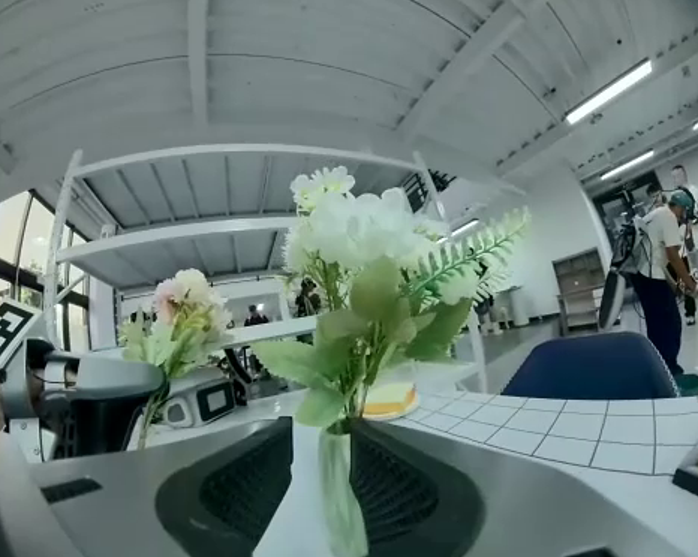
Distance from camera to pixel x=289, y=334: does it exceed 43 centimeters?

yep

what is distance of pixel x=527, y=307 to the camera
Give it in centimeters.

Pixel x=527, y=307 sits about 377.5 centimeters away.

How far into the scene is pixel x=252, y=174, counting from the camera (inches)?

44.1 inches or so.

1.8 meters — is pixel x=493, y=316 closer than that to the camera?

nope

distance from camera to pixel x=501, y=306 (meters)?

4.173 meters, roughly.

